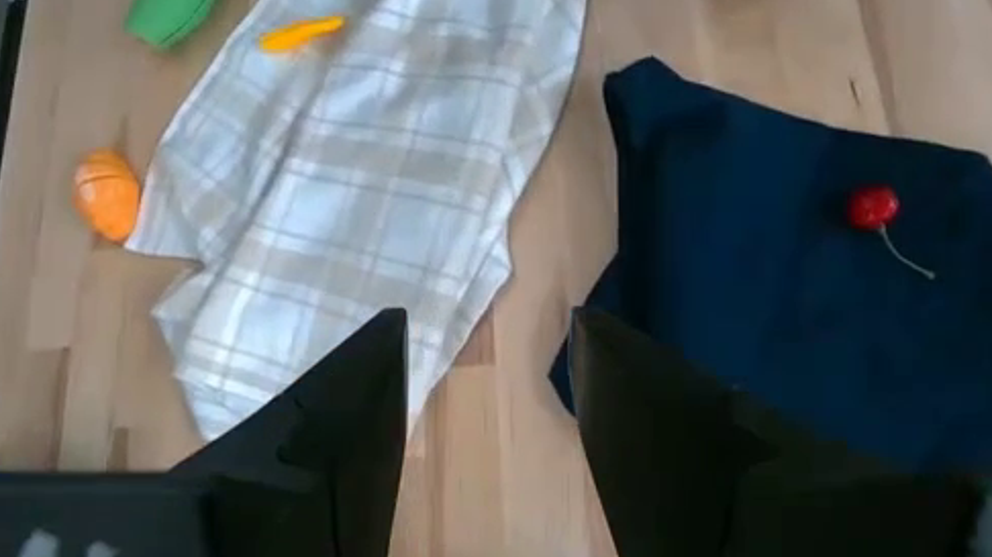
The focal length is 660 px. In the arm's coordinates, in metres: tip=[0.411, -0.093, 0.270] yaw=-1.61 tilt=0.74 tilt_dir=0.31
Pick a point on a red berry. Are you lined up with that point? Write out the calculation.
Red berry: pixel (874, 203)
Where the gripper would land if it went straight down: (605, 410)
Error right in the image ≈ 0.139 m
Error up in the image ≈ 0.097 m
Image right, in the arm's axes = (cos(yaw), sin(yaw)) = (cos(-1.61), sin(-1.61)) = (-0.039, -0.999)
Image up, in the arm's axes = (-sin(yaw), cos(yaw)) = (0.999, -0.039)
Move = error right × image right + error up × image up = 0.139 × (-0.039, -0.999) + 0.097 × (0.999, -0.039) = (0.091, -0.143) m
Goal = tip + move = (0.411, -0.093) + (0.091, -0.143) = (0.502, -0.236) m
Distance to move = √(0.091² + (-0.143)²) = 0.169 m
Lined up (within 0.02 m)? 0.169 ≥ 0.02, so no
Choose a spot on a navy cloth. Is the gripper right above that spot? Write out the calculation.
Navy cloth: pixel (897, 360)
Where the gripper would land if it went straight down: (605, 410)
Error right in the image ≈ 0.140 m
Error up in the image ≈ 0.022 m
Image right, in the arm's axes = (cos(yaw), sin(yaw)) = (cos(-1.61), sin(-1.61)) = (-0.039, -0.999)
Image up, in the arm's axes = (-sin(yaw), cos(yaw)) = (0.999, -0.039)
Move = error right × image right + error up × image up = 0.140 × (-0.039, -0.999) + 0.022 × (0.999, -0.039) = (0.017, -0.141) m
Goal = tip + move = (0.411, -0.093) + (0.017, -0.141) = (0.428, -0.234) m
Distance to move = √(0.017² + (-0.141)²) = 0.142 m
Lined up (within 0.02 m)? 0.142 ≥ 0.02, so no
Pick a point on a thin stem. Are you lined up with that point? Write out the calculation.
Thin stem: pixel (901, 258)
Where the gripper would land if it went straight down: (605, 410)
Error right in the image ≈ 0.150 m
Error up in the image ≈ 0.071 m
Image right, in the arm's axes = (cos(yaw), sin(yaw)) = (cos(-1.61), sin(-1.61)) = (-0.039, -0.999)
Image up, in the arm's axes = (-sin(yaw), cos(yaw)) = (0.999, -0.039)
Move = error right × image right + error up × image up = 0.150 × (-0.039, -0.999) + 0.071 × (0.999, -0.039) = (0.065, -0.153) m
Goal = tip + move = (0.411, -0.093) + (0.065, -0.153) = (0.476, -0.246) m
Distance to move = √(0.065² + (-0.153)²) = 0.166 m
Lined up (within 0.02 m)? 0.166 ≥ 0.02, so no
